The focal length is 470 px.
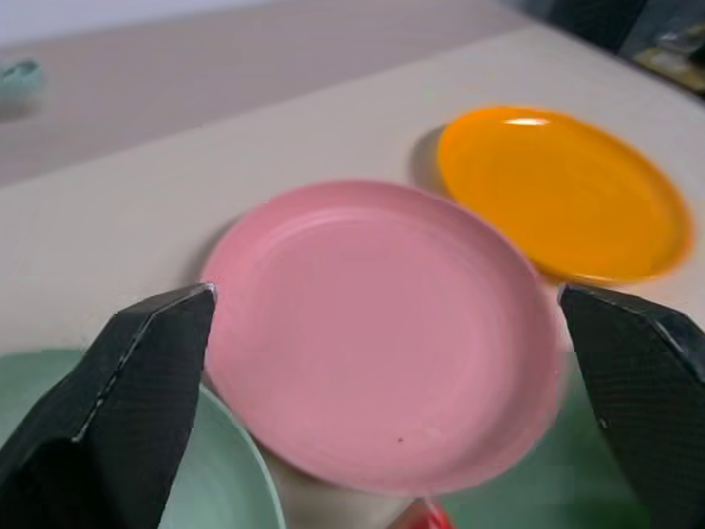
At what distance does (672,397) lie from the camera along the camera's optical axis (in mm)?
67

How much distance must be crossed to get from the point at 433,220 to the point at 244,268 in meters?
0.13

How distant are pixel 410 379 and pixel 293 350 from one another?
0.205 feet

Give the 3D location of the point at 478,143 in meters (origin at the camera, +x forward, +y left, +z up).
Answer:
(0.398, -0.107, 0.103)

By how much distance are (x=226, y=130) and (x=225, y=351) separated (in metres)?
0.21

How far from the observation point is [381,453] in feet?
0.70

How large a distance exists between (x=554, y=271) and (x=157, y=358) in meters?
0.28

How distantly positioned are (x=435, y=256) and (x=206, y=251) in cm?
14.3

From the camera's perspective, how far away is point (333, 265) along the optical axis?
28.5cm

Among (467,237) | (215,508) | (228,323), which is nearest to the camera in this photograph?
(215,508)

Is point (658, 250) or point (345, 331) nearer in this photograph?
point (345, 331)

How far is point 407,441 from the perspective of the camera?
22.1cm

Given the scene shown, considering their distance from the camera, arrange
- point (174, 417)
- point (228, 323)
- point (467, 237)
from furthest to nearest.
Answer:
point (467, 237), point (228, 323), point (174, 417)

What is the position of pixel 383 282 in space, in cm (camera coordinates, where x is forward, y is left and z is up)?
(28.3, -1.8, -1.1)

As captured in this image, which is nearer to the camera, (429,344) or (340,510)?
(340,510)

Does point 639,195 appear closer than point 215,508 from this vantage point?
No

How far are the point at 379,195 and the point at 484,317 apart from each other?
0.358 feet

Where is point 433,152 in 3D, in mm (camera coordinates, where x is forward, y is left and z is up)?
(382, -66, 91)

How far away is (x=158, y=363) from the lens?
0.242 ft

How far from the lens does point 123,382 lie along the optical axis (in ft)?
0.21

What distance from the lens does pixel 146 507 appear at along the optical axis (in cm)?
6.9

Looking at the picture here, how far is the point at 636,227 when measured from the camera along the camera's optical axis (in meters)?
0.36

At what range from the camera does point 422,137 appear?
397 mm
